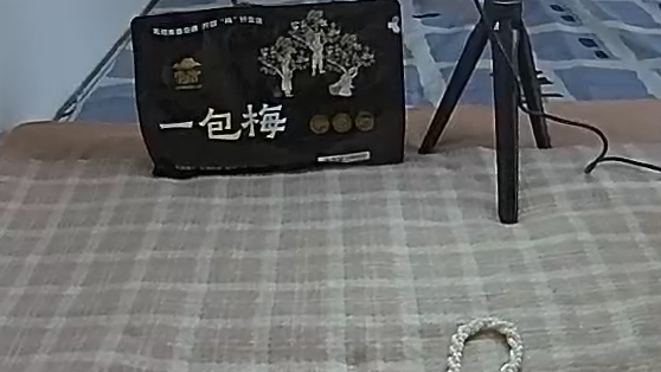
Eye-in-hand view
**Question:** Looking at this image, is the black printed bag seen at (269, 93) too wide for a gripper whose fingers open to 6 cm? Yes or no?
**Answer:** yes

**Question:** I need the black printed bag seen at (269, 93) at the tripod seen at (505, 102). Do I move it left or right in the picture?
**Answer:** right

